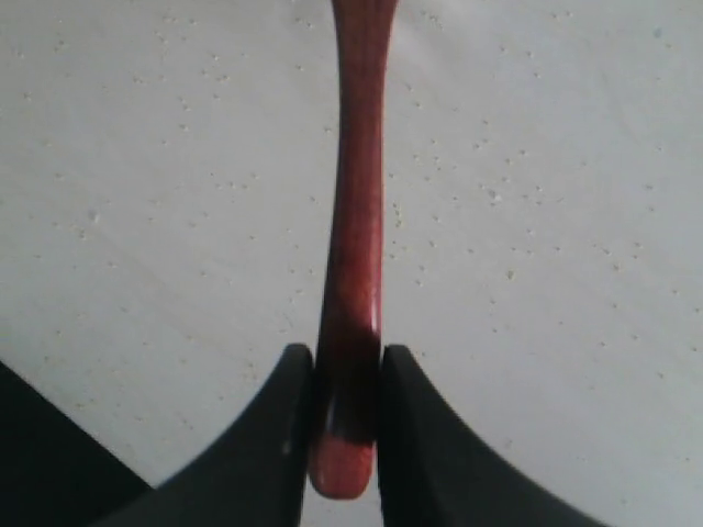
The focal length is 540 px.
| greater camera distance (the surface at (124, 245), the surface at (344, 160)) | the surface at (124, 245) |
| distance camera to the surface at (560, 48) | 27.4 centimeters |
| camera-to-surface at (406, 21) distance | 27.3 centimeters |
